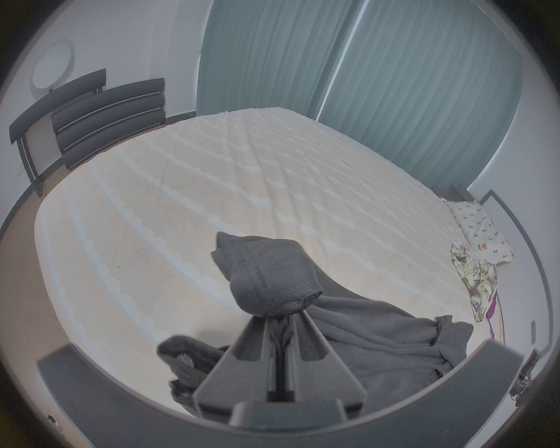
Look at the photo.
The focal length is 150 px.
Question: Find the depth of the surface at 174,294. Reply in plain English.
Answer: The surface at 174,294 sits about 5.3 in away.

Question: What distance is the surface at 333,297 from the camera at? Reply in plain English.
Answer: I'd estimate 6.8 in.

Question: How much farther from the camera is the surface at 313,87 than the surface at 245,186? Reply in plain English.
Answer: Depth difference is 31.0 in.

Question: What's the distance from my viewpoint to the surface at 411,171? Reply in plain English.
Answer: About 45.9 in.

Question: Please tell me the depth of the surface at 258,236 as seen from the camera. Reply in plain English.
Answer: Close to 8.4 in.

